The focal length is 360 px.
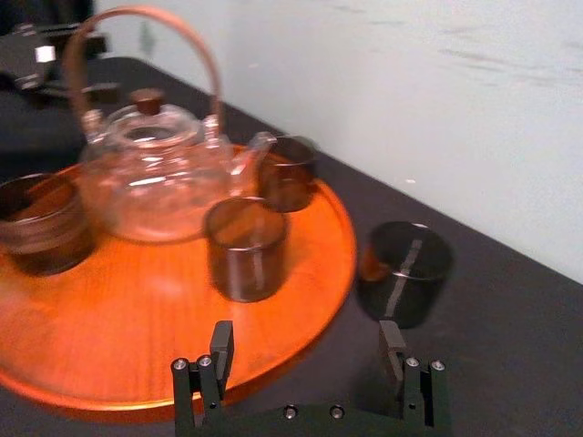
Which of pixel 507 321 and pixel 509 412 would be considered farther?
pixel 507 321

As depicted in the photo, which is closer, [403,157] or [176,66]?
[403,157]

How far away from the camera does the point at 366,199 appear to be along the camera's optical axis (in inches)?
16.74

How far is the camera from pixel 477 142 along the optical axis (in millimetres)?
365

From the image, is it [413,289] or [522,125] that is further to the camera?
[522,125]

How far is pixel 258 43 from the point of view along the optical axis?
534 mm

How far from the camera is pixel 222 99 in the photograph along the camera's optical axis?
25.85 inches

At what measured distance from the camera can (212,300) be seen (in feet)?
0.942

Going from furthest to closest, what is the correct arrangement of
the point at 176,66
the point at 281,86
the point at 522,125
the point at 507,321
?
the point at 176,66, the point at 281,86, the point at 522,125, the point at 507,321

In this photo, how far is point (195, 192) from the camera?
0.314m

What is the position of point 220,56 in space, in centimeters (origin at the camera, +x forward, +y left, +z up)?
(61.1, 12.4, 28.6)

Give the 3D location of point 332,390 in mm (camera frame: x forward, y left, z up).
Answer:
(239, -26, -111)

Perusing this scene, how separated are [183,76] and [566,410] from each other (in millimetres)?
762

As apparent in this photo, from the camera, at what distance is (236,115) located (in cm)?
60.3

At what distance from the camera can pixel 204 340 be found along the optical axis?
258mm

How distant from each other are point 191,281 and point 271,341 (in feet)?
0.290

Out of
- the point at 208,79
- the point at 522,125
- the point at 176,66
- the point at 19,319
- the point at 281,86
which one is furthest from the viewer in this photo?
the point at 176,66

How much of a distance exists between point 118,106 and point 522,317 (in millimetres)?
634

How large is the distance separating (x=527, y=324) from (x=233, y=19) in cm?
55.5

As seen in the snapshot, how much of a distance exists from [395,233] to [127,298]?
0.223 metres

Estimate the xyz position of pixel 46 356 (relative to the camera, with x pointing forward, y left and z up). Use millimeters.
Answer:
(240, 166, -89)

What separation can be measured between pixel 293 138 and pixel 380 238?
16.5 centimetres

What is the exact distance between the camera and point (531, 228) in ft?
1.180
